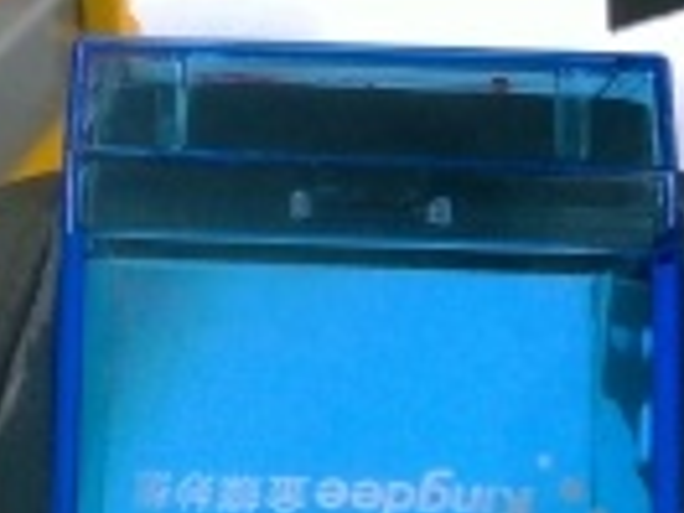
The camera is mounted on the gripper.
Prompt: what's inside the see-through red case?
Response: the case is blue, not red; there's a card or paper with printing in it

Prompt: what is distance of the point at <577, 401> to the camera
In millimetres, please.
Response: 80

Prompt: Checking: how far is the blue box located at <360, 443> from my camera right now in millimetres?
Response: 78

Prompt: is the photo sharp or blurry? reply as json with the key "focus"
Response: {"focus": "blurry"}

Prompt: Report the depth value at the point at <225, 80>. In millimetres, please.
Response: 77

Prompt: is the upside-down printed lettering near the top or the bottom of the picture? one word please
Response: bottom

